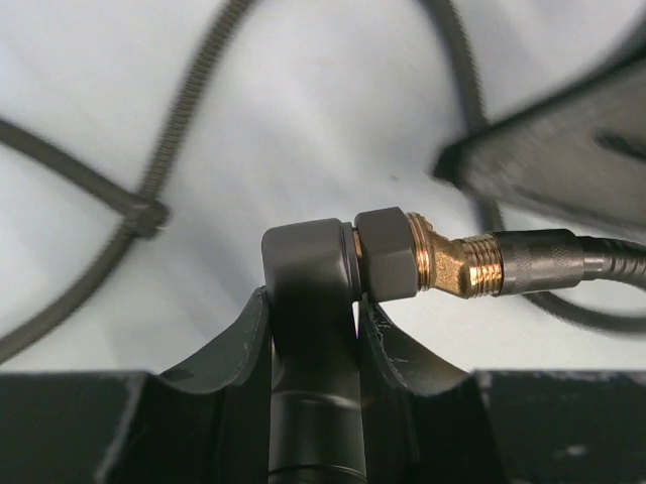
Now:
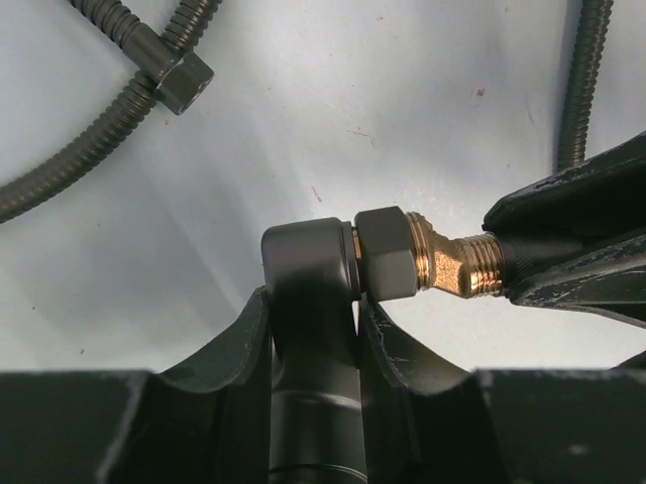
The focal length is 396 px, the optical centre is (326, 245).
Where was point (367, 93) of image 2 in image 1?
[300, 198]
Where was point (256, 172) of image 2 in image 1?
[224, 274]
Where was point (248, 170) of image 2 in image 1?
[217, 274]
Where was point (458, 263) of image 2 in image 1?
moved
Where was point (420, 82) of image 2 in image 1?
[341, 181]
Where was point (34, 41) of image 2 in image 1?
[62, 213]
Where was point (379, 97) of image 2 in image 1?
[310, 199]
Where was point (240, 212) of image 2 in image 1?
[216, 308]
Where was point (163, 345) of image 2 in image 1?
hidden
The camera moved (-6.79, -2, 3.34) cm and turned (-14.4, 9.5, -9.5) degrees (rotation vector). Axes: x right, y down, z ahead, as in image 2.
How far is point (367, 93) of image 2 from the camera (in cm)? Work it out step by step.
In image 1: (300, 198)
Lens distortion: small
Corrected for the turn = (300, 198) rotated by (14.4, -9.5, 9.5) degrees = (246, 79)
Shift in x = 246 - 367 = -121 px
Pixels from centre = 246 - 326 = -80 px
Depth = (focal length * move right - pixels from centre * move ahead) / shift = (396 * (-6.79) - (-80) * 3.34) / (-121) = (-2688.84 - (-267.2)) / (-121) = -2421.64 / (-121) = 20.0 cm
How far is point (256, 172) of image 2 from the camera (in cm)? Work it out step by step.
In image 1: (224, 274)
Lens distortion: small
Corrected for the turn = (224, 274) rotated by (14.4, -9.5, 9.5) degrees = (152, 148)
Shift in x = 152 - 256 = -104 px
Pixels from centre = 152 - 326 = -174 px
Depth = (focal length * move right - pixels from centre * move ahead) / shift = (396 * (-6.79) - (-174) * 3.34) / (-104) = (-2688.84 - (-581.16)) / (-104) = -2107.68 / (-104) = 20.3 cm
